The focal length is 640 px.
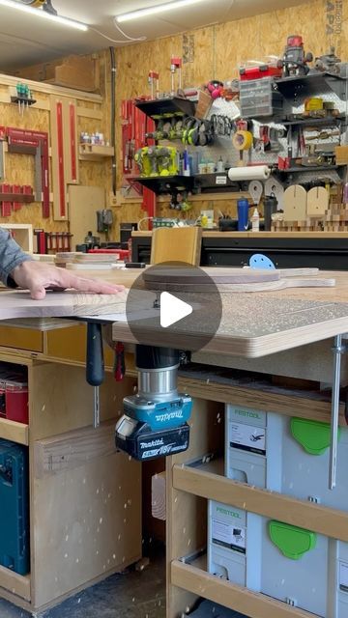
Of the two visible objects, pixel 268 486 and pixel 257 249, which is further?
pixel 257 249

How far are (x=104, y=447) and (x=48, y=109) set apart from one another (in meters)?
4.61

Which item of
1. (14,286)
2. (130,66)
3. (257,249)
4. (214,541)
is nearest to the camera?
(14,286)

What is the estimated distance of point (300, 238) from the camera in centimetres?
295

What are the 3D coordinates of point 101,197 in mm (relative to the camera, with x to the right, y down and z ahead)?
(-747, -1142, 6547)

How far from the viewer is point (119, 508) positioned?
226 cm

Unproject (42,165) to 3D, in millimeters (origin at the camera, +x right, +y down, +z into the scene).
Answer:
(-1225, -1333, 5941)

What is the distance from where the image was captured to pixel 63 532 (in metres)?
2.06

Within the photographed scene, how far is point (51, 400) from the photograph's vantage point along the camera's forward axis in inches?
77.9

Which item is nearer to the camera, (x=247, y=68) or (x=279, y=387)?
(x=279, y=387)

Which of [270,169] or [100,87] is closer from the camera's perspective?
[270,169]

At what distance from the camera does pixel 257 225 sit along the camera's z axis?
13.0ft

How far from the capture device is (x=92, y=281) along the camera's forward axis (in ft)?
3.89

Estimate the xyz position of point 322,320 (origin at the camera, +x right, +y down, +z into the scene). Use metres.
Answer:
(0.20, 0.01, 0.85)

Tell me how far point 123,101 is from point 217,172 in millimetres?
1546

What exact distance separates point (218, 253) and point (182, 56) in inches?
125

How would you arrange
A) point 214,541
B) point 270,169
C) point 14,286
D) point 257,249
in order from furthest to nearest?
point 270,169 → point 257,249 → point 214,541 → point 14,286

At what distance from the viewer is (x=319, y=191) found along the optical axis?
11.5 feet

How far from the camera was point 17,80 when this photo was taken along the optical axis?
18.7 ft

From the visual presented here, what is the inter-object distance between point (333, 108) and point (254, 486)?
3552 millimetres

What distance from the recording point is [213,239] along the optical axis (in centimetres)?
333

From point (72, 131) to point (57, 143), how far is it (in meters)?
0.22

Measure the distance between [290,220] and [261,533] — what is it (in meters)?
2.29
